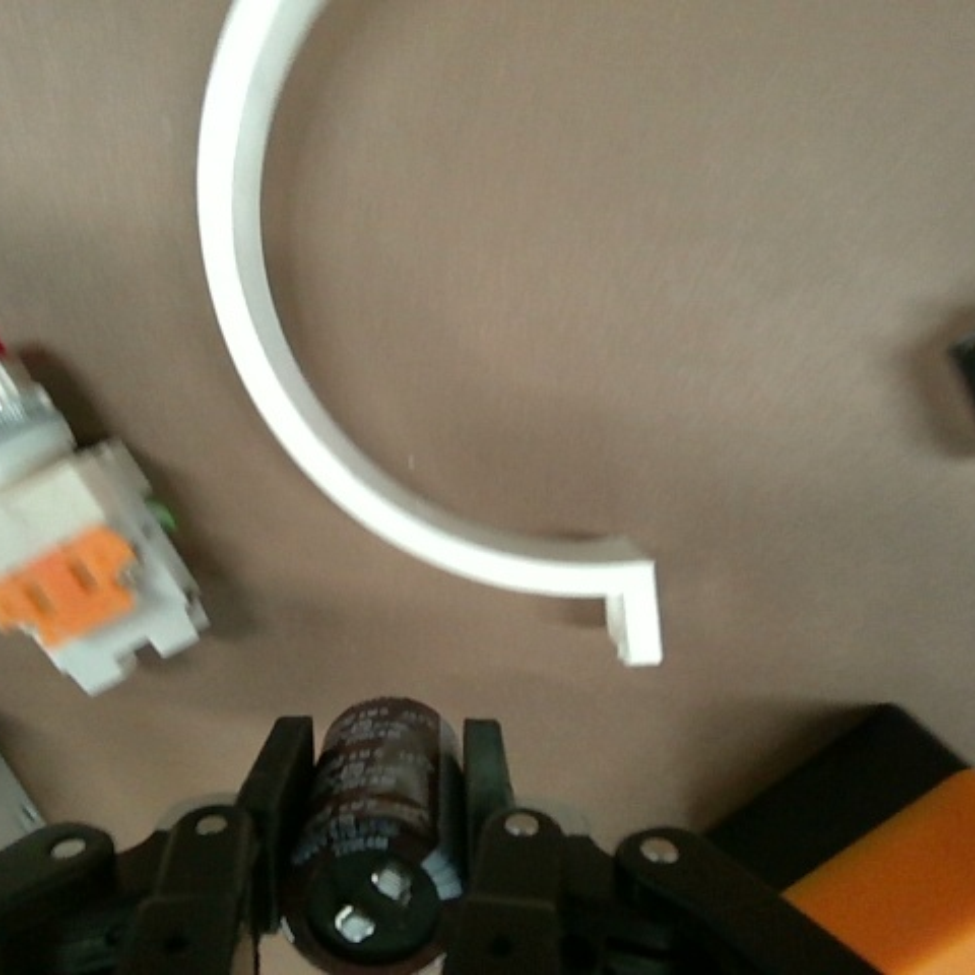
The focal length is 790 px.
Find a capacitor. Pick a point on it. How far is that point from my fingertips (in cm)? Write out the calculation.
Where the fingertips would meet: at (385, 793), depth ≈ 16.4 cm
Capacitor: at (376, 882), depth ≈ 12.0 cm
Forward = object depth - fingertip depth = 12.0 - 16.4 = -4.4 cm
Right of the fingertips ≈ 0.1 cm
Down from the fingertips ≈ -0.3 cm
Total distance = √(forward² + right² + down²) = √((-4.4)² + 0.1² + (-0.3)²) = 4.4 cm
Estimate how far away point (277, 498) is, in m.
0.191
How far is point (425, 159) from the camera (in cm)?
17.2
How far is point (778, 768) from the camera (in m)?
0.208
